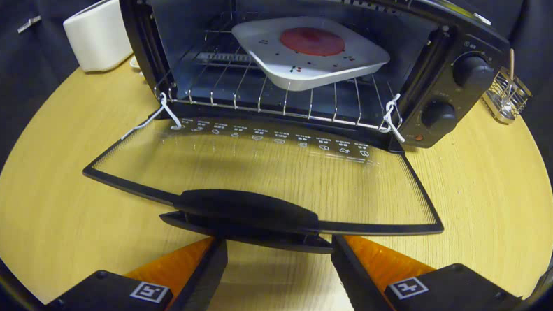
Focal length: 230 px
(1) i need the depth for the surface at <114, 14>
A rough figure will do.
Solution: around 24 cm
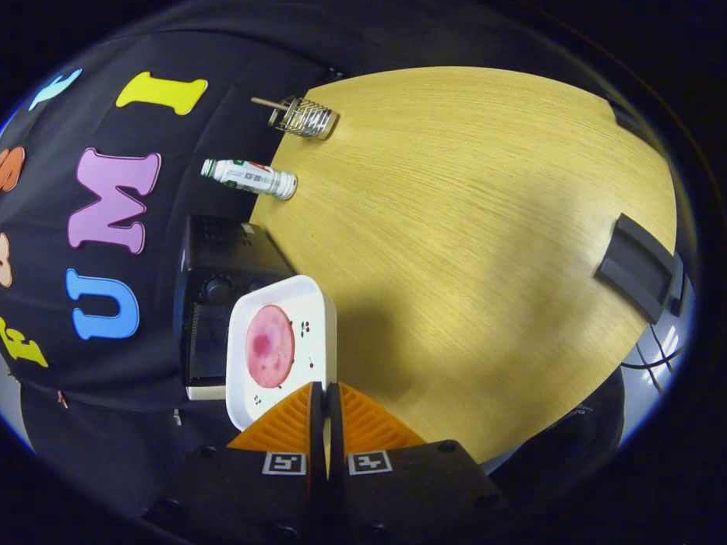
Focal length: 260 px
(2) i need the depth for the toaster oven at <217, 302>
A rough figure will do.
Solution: around 32 cm
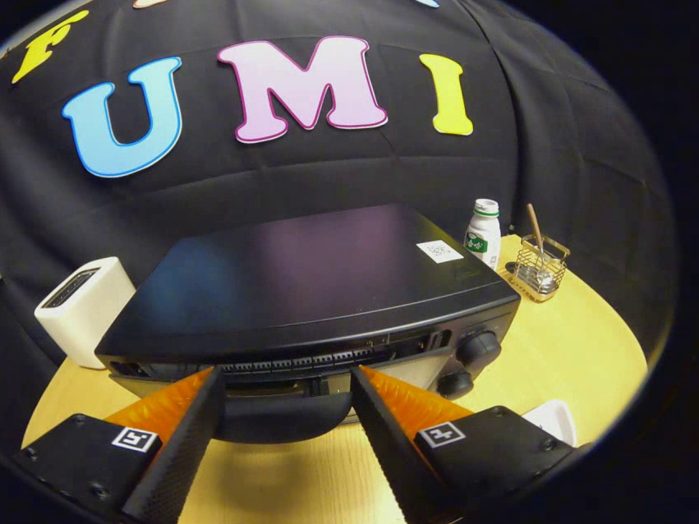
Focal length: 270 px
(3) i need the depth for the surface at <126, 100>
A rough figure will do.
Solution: around 33 cm
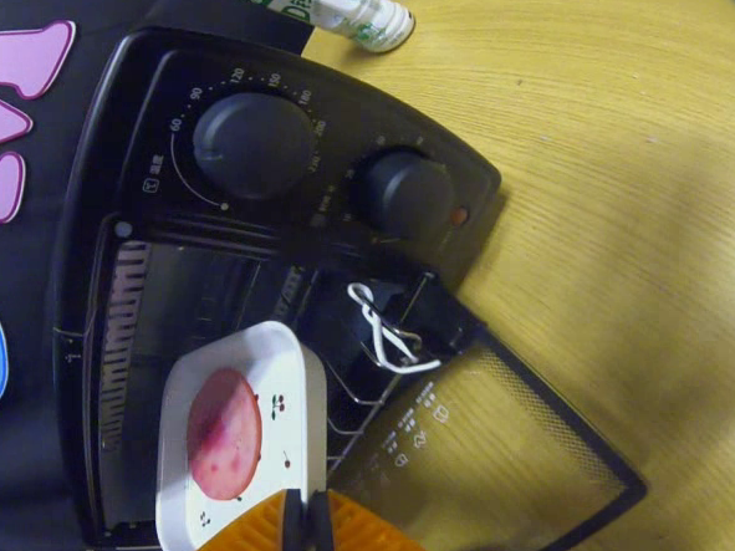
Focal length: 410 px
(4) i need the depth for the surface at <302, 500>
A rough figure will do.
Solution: around 12 cm
